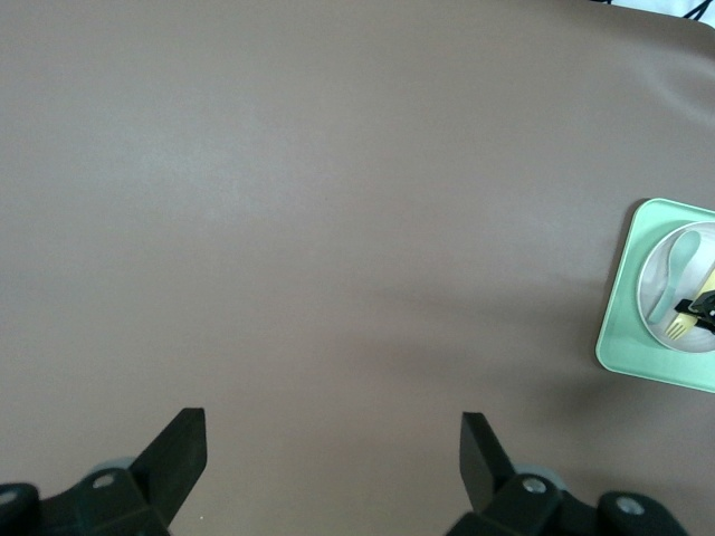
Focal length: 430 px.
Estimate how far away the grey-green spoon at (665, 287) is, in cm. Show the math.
Physical span ≈ 14.9 cm
Edges: (649, 323), (692, 231)
Span in pixels = √((692 − 649)² + (323 − 231)²) = 102 px
Distance from the camera = focal length × physical span ÷ span in pixels = 430 × 14.9 ÷ 102 = 62.8 cm
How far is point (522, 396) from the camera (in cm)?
66.0
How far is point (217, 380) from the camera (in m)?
0.629
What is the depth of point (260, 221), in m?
0.610
